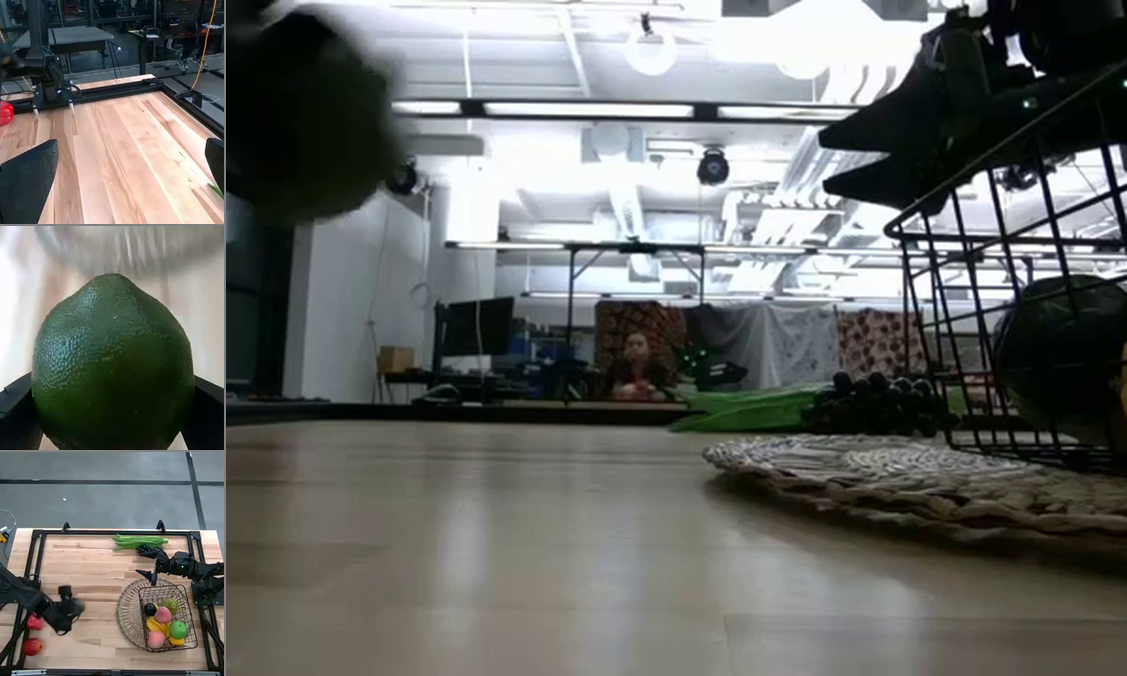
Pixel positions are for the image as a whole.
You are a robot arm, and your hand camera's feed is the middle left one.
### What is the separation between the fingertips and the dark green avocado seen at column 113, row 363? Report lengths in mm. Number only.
50

